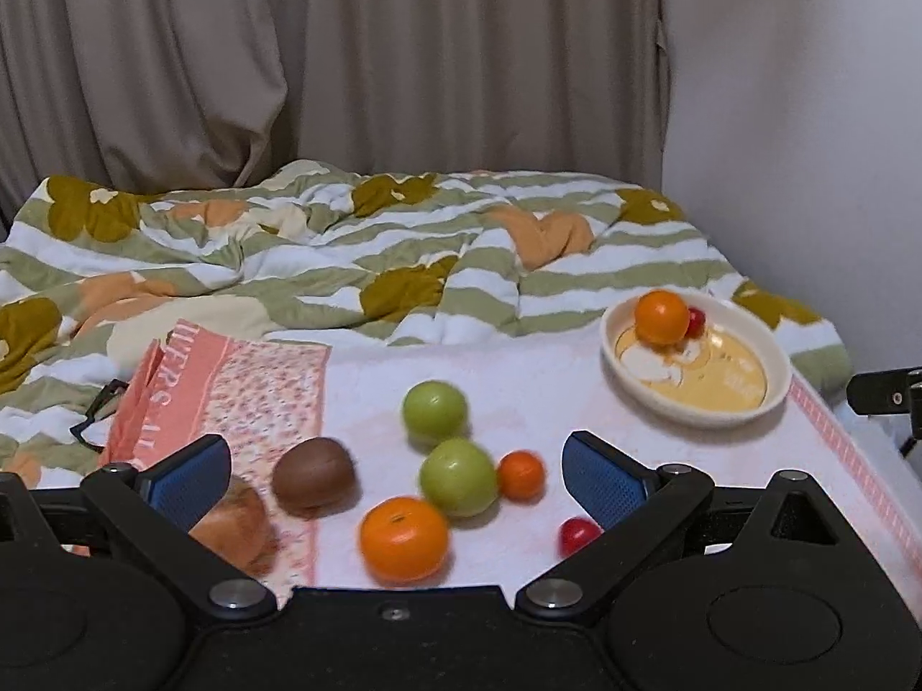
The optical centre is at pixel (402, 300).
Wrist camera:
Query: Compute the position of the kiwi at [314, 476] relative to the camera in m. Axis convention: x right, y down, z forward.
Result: -0.058, 0.112, 0.365
